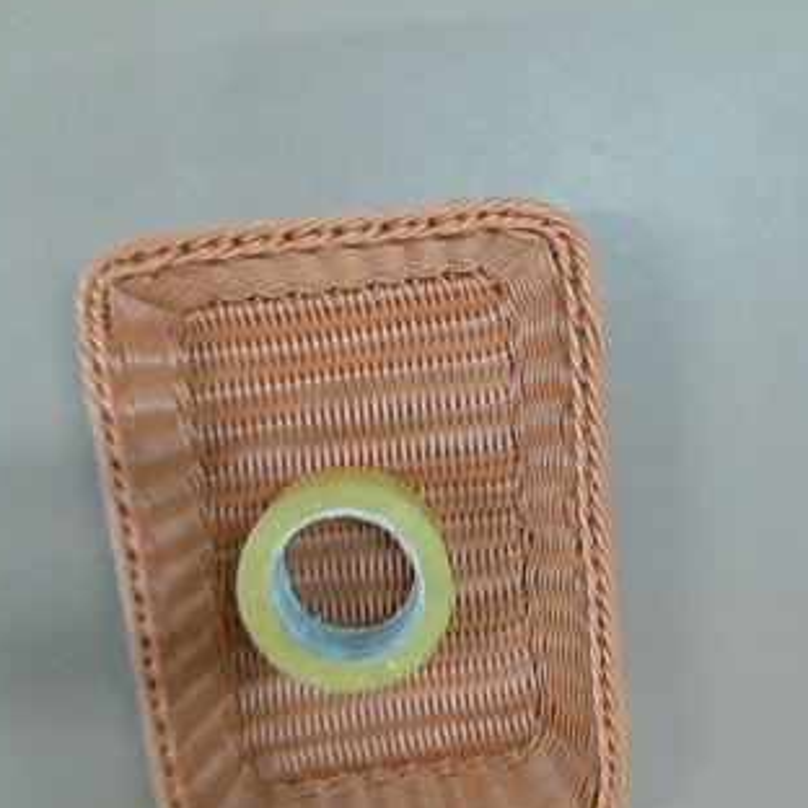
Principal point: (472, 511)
Write the position of the tape relative to the camera as x, y, z, in centimeters, using the axes x forward, y left, z up. Answer: (52.5, 7.5, -7.6)
